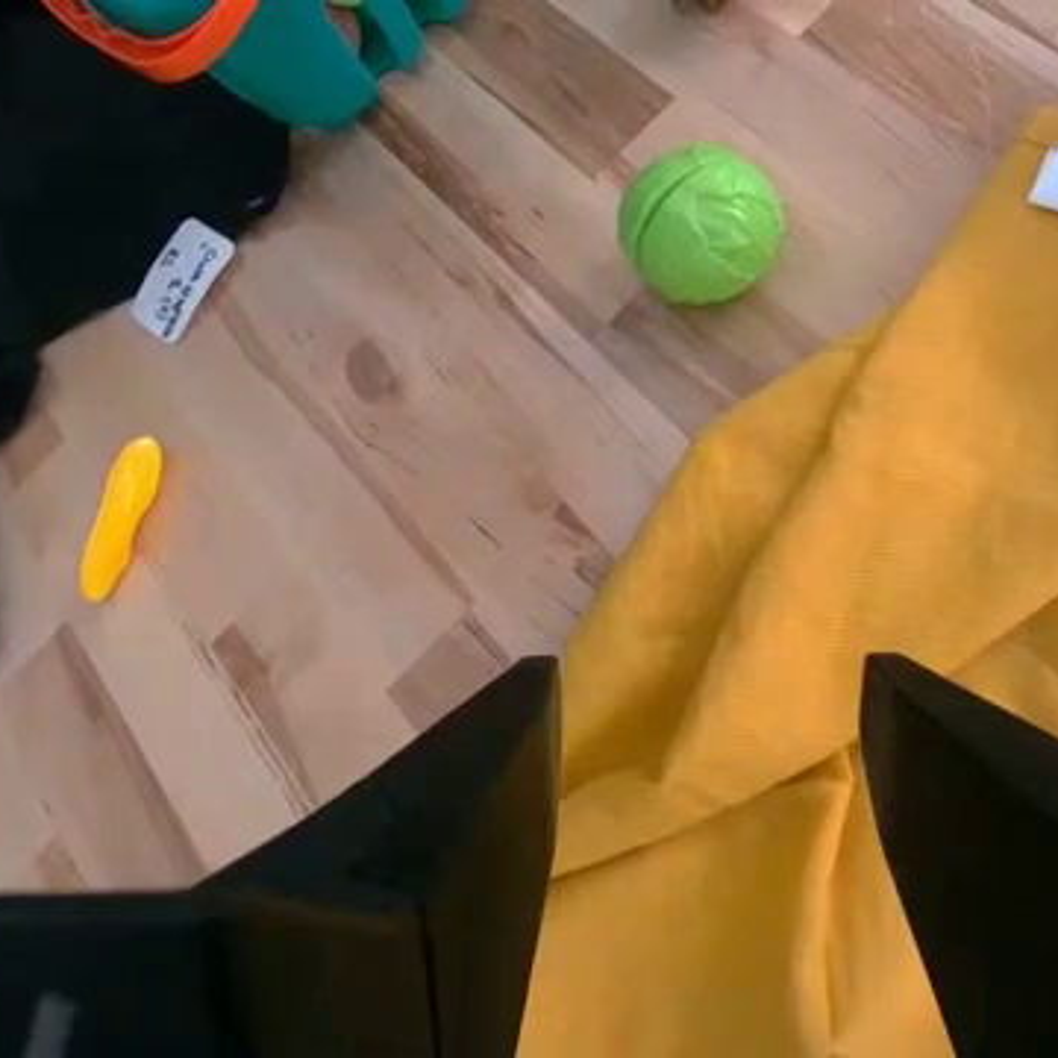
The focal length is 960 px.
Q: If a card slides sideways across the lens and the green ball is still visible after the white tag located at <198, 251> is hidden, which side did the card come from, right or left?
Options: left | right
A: left
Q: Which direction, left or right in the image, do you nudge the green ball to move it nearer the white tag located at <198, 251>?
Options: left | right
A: left
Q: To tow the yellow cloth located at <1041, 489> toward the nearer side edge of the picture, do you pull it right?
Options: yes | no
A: yes
